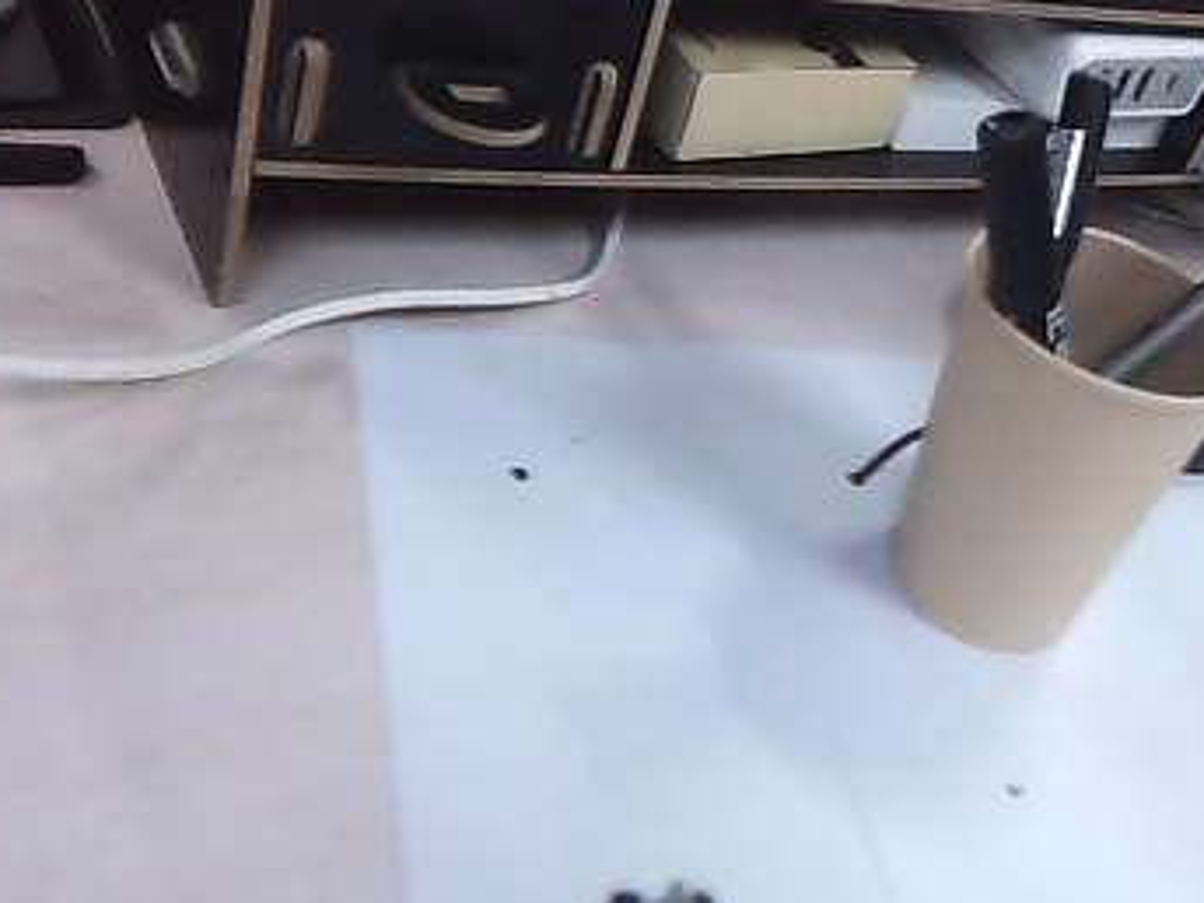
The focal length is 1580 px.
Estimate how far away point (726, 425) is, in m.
0.46
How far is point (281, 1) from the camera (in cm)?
38.6
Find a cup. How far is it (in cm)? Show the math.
Pixel: (1048, 463)
Opposite edges: (904, 586), (1159, 256)
Size in the image = √((1159 − 904)² + (586 − 256)²) = 417 px
Physical size ≈ 10.8 cm
Depth = focal length × physical size / size in the image = 1580 × 10.8 / 417 = 40.9 cm
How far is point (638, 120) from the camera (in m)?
0.49
